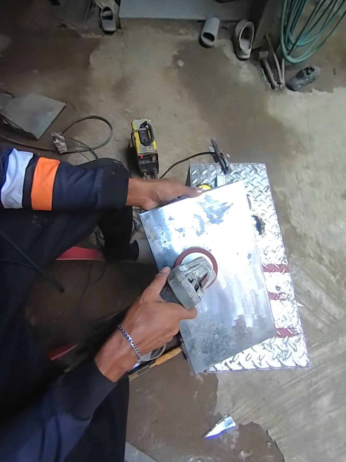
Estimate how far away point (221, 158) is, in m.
0.66
